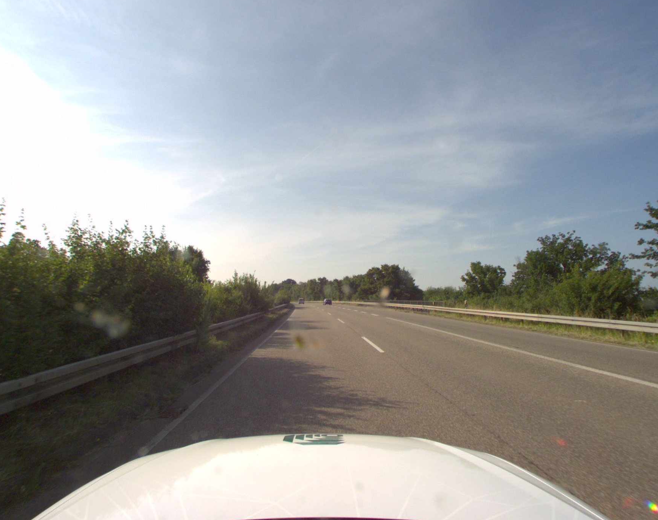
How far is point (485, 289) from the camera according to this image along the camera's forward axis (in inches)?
1409

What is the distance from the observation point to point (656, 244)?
671 inches

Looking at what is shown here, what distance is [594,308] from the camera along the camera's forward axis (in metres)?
18.8

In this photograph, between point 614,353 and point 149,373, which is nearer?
point 149,373

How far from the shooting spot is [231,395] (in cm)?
560

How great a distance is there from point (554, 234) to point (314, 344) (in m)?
26.5

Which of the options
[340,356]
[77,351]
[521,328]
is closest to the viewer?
[77,351]

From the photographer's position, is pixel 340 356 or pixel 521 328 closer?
pixel 340 356

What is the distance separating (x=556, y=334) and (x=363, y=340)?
8.61 metres

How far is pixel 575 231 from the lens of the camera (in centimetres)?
3033

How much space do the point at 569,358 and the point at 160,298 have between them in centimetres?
951

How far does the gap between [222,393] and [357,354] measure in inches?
186

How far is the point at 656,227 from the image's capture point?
1871 centimetres

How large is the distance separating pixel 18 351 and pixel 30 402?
1.83ft

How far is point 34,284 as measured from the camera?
12.8 ft

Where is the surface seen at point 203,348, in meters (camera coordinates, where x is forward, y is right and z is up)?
(8.92, -3.19, -2.22)

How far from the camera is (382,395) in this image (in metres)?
5.59

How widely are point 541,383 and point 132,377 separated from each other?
698cm

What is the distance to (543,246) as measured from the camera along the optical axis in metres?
31.7

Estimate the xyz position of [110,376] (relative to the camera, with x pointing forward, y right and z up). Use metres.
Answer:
(5.46, -3.47, -1.82)

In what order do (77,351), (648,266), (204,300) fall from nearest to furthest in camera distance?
(77,351) → (204,300) → (648,266)

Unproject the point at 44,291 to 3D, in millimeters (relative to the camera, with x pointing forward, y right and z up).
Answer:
(3678, -3001, -328)

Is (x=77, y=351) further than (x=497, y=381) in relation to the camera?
No
